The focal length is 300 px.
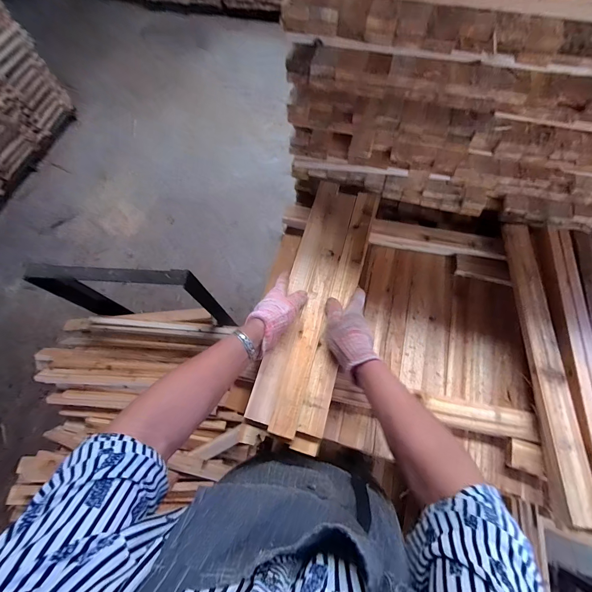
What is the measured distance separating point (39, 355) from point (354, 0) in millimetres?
1235

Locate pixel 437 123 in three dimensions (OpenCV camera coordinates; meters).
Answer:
(0.250, -0.304, 0.533)

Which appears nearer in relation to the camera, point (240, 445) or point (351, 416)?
point (351, 416)

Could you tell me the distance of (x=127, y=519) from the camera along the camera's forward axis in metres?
0.257

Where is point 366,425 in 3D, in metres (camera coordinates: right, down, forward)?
(0.123, 0.226, 0.528)

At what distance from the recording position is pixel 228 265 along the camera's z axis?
2433 mm

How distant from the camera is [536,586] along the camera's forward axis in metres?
0.241

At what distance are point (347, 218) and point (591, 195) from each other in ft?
1.456

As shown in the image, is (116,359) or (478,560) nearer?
(478,560)

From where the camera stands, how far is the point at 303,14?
442 millimetres

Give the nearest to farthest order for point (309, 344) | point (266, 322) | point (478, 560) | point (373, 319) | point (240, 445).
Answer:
point (478, 560) → point (266, 322) → point (309, 344) → point (373, 319) → point (240, 445)

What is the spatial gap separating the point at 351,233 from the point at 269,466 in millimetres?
449

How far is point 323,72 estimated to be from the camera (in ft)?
1.618

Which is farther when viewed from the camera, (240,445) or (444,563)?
(240,445)

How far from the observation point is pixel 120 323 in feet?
3.465

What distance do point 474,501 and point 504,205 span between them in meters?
0.588

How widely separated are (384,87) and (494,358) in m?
0.519

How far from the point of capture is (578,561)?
4.776 ft

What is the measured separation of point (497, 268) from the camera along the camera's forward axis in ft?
2.002

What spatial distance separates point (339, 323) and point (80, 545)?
37.8cm

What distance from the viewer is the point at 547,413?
46.4 centimetres

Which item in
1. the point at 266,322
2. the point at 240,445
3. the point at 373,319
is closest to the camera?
the point at 266,322

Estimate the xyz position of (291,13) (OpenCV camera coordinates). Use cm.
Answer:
(-0.6, -41.1, 44.0)
